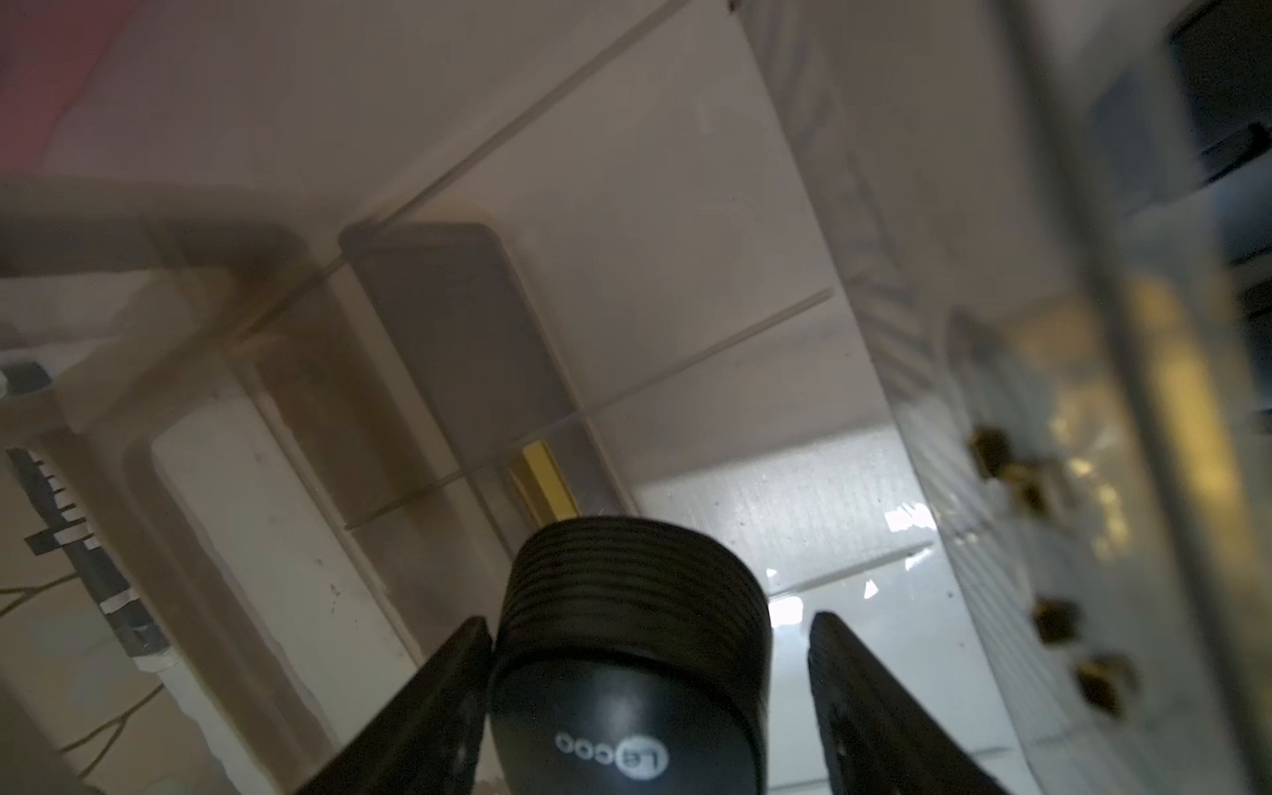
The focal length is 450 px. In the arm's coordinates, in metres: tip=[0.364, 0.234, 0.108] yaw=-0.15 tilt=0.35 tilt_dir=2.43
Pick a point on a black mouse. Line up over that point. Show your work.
Black mouse: pixel (634, 660)
Where the gripper would land: (644, 646)
Error right in the image ~ 0.004 m
Error up in the image ~ 0.016 m, ignoring height (the point only appears below the landing spot because of the viewpoint)
Image right, in the arm's axes = (cos(yaw), sin(yaw)) = (cos(-0.15), sin(-0.15)) = (0.989, -0.149)
Image up, in the arm's axes = (-sin(yaw), cos(yaw)) = (0.149, 0.989)
Move = error right * image right + error up * image up = 0.004 * (0.989, -0.149) + 0.016 * (0.149, 0.989) = (0.006, 0.015) m
Goal = tip + move = (0.364, 0.234) + (0.006, 0.015) = (0.370, 0.249) m
Length of the move = sqrt(0.006**2 + 0.015**2) = 0.016 m
Lined up to begin with (within 0.02 m)? 0.016 < 0.02, so yes
